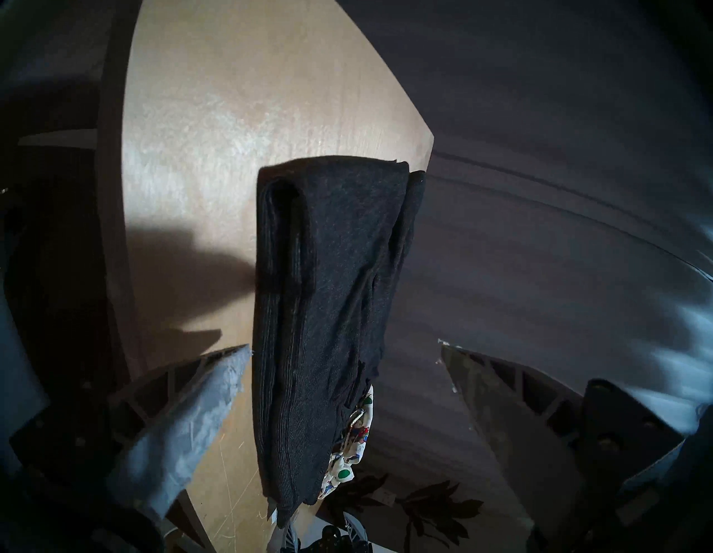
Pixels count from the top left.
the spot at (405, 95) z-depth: 27.5 cm
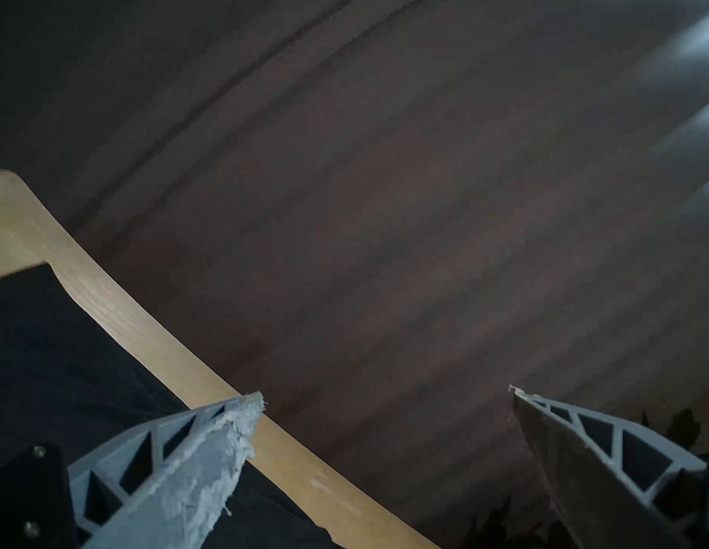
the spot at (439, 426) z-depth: 119.5 cm
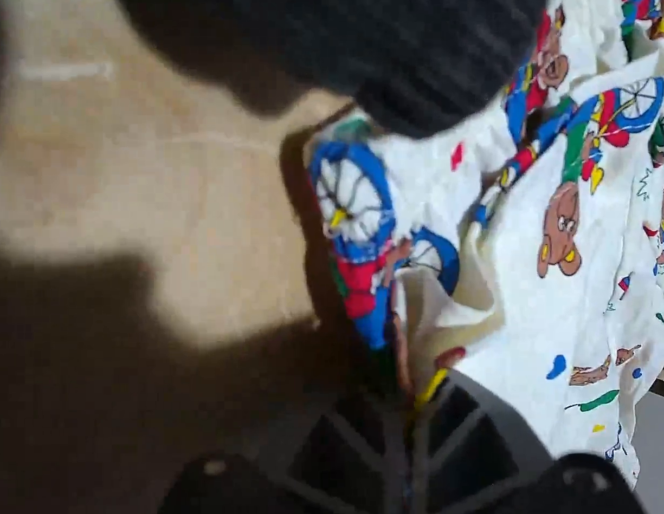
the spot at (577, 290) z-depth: 14.6 cm
